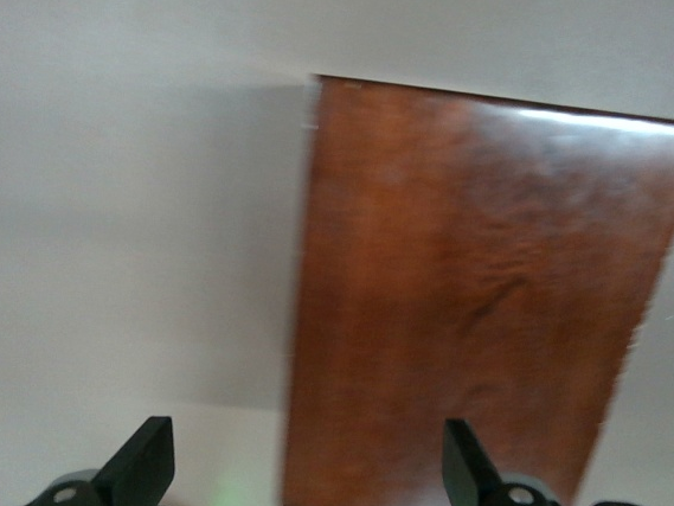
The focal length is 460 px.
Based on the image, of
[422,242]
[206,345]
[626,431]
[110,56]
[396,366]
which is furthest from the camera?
[626,431]

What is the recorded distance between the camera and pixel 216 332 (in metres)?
0.567

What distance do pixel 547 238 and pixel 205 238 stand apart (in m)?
0.367

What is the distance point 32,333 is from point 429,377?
499 mm

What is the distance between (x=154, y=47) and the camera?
0.469 metres

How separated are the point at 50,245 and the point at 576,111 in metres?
0.546

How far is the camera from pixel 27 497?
643mm

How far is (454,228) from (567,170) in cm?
8.2

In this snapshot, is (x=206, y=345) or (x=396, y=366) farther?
(x=206, y=345)

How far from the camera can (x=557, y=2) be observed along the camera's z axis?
46.2cm

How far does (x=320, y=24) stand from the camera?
18.30 inches

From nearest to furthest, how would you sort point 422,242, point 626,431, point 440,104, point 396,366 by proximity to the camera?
point 440,104, point 422,242, point 396,366, point 626,431

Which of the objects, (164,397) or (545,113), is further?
(164,397)

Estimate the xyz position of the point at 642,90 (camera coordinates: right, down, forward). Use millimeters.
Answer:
(323, -171, 487)

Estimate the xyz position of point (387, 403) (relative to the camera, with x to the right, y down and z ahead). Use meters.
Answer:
(0.040, 0.118, 0.355)

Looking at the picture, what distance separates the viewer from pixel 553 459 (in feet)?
1.230

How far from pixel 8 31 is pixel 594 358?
615 mm

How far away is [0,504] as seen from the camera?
2.120 ft

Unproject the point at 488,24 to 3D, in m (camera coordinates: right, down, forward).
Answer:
(0.153, -0.230, 0.467)

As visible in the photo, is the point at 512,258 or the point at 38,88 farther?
the point at 38,88

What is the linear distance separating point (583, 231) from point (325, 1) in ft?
1.079

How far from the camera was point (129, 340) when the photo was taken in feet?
1.865

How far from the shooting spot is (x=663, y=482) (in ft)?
2.138
